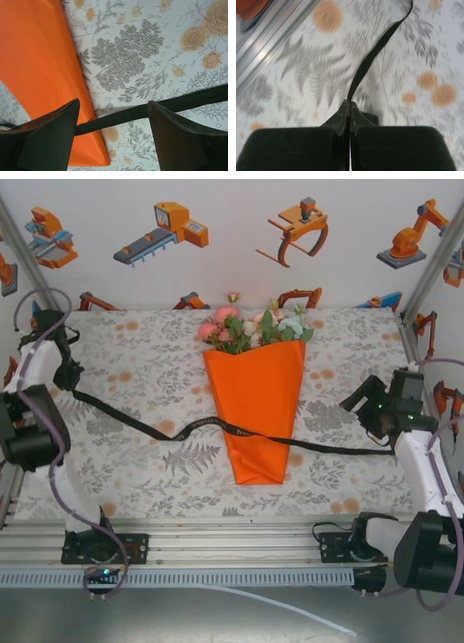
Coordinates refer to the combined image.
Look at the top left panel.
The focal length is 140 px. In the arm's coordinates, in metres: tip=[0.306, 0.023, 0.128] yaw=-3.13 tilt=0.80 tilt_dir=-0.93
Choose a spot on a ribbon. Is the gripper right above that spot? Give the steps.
Ribbon: at (120, 115)
Going straight down, the gripper lands at: (148, 82)
Gap right in the image ≈ -0.046 m
Gap up in the image ≈ -0.070 m
Image right, in the arm's axes = (cos(yaw), sin(yaw)) = (cos(-3.13), sin(-3.13)) = (-1.000, -0.012)
Image up, in the arm's axes = (-sin(yaw), cos(yaw)) = (0.012, -1.000)
Move = gap right × image right + gap up × image up = -0.046 × (-1.000, -0.012) + (-0.070) × (0.012, -1.000) = (0.045, 0.071) m
New position = tip + move = (0.306, 0.023) + (0.045, 0.071) = (0.351, 0.094) m
Distance to move = √(0.045² + 0.071²) = 0.084 m
Lined up (within 0.02 m)? 0.084 ≥ 0.02, so no
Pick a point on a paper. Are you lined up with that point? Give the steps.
Paper: at (38, 71)
Going straight down, the gripper lands at: (148, 82)
Gap right in the image ≈ -0.234 m
Gap up in the image ≈ 0.008 m
Image right, in the arm's axes = (cos(yaw), sin(yaw)) = (cos(-3.13), sin(-3.13)) = (-1.000, -0.012)
Image up, in the arm's axes = (-sin(yaw), cos(yaw)) = (0.012, -1.000)
Move = gap right × image right + gap up × image up = -0.234 × (-1.000, -0.012) + 0.008 × (0.012, -1.000) = (0.234, -0.005) m
New position = tip + move = (0.306, 0.023) + (0.234, -0.005) = (0.540, 0.018) m
Distance to move = √(0.234² + (-0.005)²) = 0.234 m
Lined up (within 0.02 m)? 0.234 ≥ 0.02, so no
